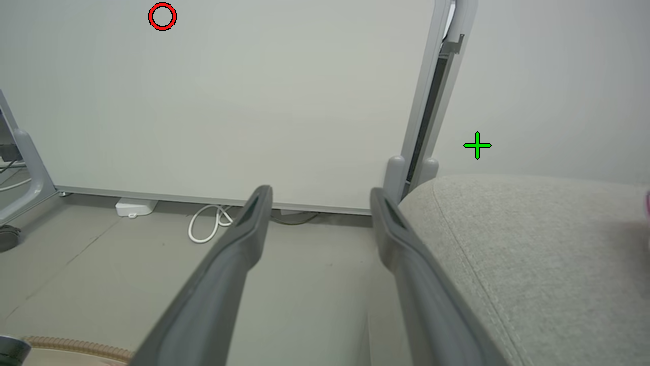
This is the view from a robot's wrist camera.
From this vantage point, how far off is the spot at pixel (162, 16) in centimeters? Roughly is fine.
46

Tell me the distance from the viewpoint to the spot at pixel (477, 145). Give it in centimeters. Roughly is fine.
57

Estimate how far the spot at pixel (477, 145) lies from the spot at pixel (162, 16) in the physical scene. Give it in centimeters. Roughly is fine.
72

